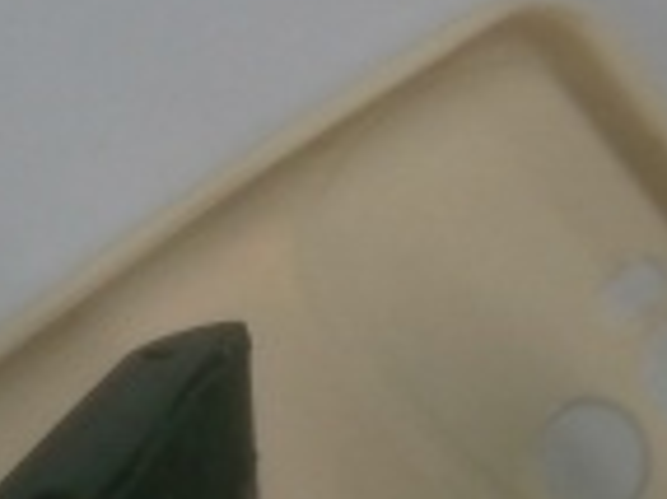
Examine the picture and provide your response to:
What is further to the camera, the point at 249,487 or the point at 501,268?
the point at 501,268

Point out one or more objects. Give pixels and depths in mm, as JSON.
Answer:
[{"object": "case", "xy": [436, 459], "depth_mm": 140}]

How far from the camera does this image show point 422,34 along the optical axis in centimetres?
15.4

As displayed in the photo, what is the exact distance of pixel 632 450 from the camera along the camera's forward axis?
140mm

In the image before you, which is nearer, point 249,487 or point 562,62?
point 249,487

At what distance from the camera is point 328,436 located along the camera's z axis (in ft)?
0.46

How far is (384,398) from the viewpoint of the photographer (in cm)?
14.2

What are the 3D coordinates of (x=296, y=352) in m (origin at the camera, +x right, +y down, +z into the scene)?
(-0.005, 0.014, 0.143)

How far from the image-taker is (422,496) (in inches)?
5.47

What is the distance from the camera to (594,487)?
13.9 cm

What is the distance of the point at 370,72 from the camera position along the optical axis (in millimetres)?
152

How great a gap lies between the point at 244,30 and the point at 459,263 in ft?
0.15

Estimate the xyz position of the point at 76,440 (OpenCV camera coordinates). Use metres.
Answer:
(-0.019, 0.014, 0.078)

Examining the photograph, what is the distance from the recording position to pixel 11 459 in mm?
139

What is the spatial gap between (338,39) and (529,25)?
0.095 ft

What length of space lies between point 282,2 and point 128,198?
0.04 metres

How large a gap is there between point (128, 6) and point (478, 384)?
74 mm
